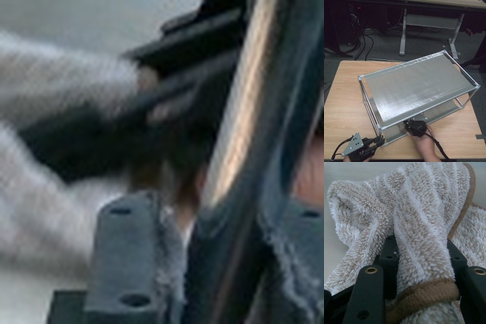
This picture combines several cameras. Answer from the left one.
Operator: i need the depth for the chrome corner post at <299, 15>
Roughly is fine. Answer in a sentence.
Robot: Along the camera's viewing axis, the chrome corner post at <299, 15> is 3 inches out.
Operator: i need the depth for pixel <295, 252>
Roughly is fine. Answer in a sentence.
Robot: Along the camera's viewing axis, pixel <295, 252> is 3 inches out.
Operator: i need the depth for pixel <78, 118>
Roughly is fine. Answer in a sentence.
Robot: Along the camera's viewing axis, pixel <78, 118> is 9 inches out.
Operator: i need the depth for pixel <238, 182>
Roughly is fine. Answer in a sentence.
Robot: Along the camera's viewing axis, pixel <238, 182> is 3 inches out.
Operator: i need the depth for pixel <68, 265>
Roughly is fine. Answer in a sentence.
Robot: Along the camera's viewing axis, pixel <68, 265> is 9 inches out.
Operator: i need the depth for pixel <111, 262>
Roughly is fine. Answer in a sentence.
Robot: Along the camera's viewing axis, pixel <111, 262> is 3 inches out.
